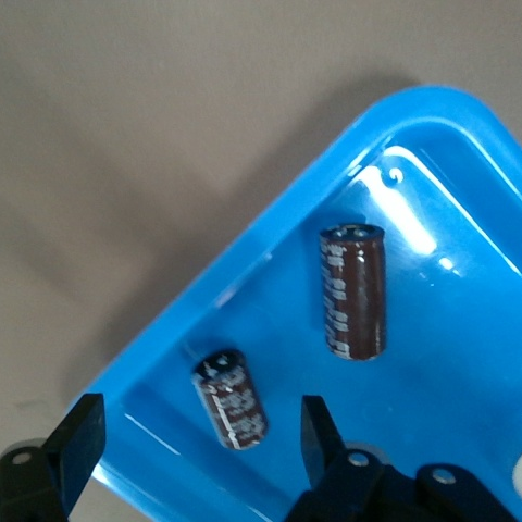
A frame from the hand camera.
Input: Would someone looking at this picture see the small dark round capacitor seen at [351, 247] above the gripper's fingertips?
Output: Yes.
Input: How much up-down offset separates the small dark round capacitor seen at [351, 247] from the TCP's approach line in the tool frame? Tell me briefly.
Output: 7 cm up relative to the gripper axis.
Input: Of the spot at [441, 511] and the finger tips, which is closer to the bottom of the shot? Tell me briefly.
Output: The spot at [441, 511] is nearer the bottom of the shot than the finger tips.
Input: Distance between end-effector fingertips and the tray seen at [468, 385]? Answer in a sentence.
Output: The gap is 16 cm.
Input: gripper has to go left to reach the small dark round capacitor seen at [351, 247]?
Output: No.
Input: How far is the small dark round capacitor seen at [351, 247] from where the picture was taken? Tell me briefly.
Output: 18 cm, roughly.
